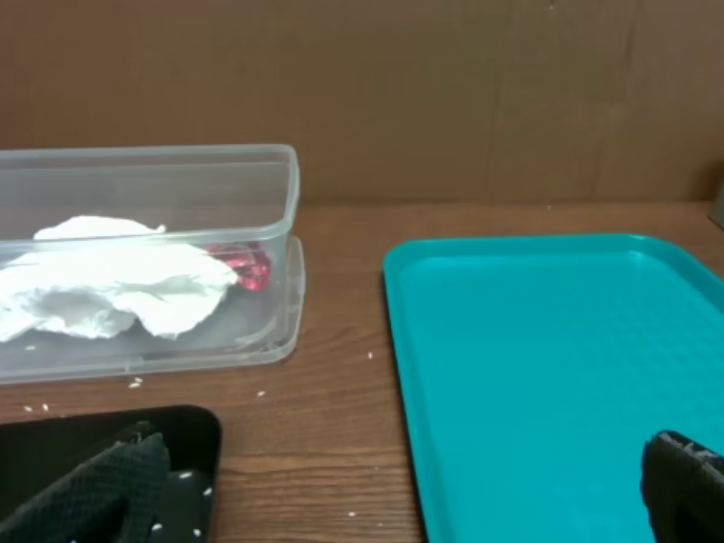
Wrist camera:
Q1. How far off is the brown cardboard wall at pixel <407, 89> from whoever took this picture? Give it in centimeters.
A1. Its depth is about 55.4 cm.

Q2. Is point <236, 312> nearer to the camera than point <513, 31>, or the other way round?
A2. It looks like point <236, 312> is nearer.

Q3. Roughly how far is point <554, 45> from the brown cardboard wall at pixel <407, 89> in the actual scene? Give it in centimeters.
A3. Close to 16.8 cm.

Q4. distance from camera to point <464, 100>? Give it in centimeters.
A4. Somewhere near 55.9 cm.

Q5. Depth difference? point <554, 45> vs. point <523, 318>. Give it in centimeters.
A5. Roughly 12.3 cm.

